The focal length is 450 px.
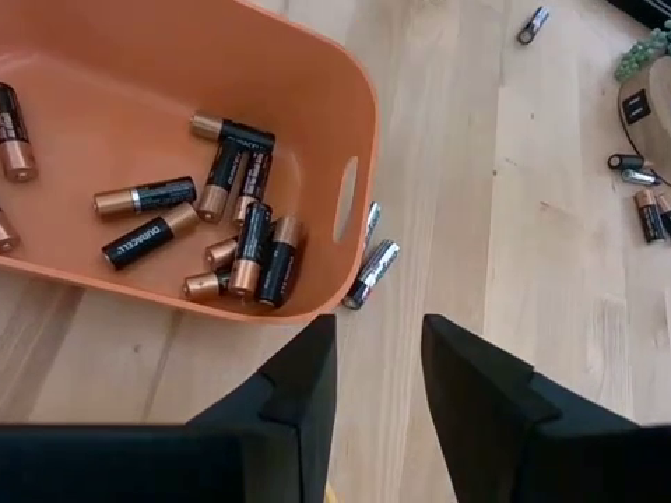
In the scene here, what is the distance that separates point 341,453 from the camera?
0.789 ft

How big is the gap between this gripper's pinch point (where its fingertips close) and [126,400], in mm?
157

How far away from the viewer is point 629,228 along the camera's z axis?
398 mm

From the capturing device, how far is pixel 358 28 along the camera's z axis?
0.347 metres

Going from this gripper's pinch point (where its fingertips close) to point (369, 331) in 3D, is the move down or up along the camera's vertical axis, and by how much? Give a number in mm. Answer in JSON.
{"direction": "down", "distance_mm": 29}

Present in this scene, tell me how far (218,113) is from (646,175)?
0.390 meters

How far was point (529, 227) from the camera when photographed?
1.146 feet

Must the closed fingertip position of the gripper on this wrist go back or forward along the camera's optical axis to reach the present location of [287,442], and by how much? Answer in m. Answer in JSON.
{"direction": "back", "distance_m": 0.054}

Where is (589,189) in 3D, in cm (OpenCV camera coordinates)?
(22.2, -5.4, 39.2)

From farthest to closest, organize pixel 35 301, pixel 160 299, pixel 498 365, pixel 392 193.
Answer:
1. pixel 392 193
2. pixel 35 301
3. pixel 160 299
4. pixel 498 365

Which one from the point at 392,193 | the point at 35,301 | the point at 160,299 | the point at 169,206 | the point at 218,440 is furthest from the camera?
the point at 392,193

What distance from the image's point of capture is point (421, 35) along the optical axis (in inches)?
14.68

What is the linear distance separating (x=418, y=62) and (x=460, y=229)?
0.143 m

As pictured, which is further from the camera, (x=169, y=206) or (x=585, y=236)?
(x=585, y=236)

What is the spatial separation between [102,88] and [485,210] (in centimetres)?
26.3

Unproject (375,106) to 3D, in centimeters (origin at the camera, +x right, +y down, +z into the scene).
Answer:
(1.9, -7.0, 21.9)

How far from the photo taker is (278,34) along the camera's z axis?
0.718 feet

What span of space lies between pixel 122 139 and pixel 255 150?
0.233 feet

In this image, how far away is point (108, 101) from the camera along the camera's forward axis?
247mm

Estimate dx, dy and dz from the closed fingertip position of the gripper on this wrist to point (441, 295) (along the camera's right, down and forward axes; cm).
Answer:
(5.8, 1.0, 18.8)

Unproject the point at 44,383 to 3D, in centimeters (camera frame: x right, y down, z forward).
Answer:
(-12.9, 5.9, 20.0)

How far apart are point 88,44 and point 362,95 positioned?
144 millimetres

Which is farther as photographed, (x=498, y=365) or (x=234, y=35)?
(x=234, y=35)

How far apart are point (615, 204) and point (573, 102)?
0.105m

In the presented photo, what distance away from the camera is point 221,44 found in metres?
0.227

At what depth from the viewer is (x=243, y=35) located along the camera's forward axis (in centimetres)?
22.2

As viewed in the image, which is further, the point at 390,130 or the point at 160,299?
the point at 390,130
